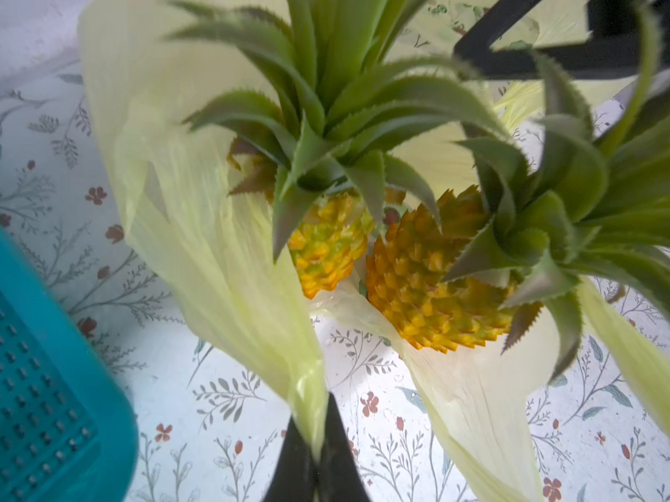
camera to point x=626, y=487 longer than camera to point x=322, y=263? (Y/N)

Y

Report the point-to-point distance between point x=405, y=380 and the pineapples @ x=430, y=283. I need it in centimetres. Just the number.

12.3

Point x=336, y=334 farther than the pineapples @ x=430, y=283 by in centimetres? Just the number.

8.7

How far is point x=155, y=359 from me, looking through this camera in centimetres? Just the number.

20.9

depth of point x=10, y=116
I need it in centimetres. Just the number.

24.0

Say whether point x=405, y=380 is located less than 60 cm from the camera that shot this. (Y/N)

Y

